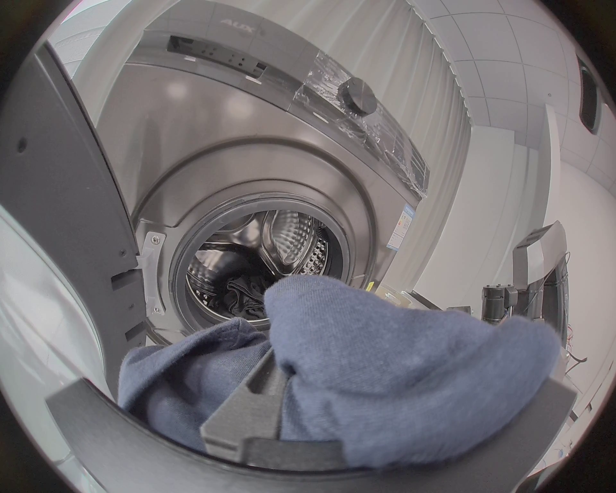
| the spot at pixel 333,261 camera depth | 34.0 cm. |
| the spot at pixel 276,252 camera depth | 58.5 cm. |
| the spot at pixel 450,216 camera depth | 190.7 cm. |
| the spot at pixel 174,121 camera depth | 11.4 cm. |
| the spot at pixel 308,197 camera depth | 22.8 cm. |
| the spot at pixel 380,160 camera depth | 24.6 cm. |
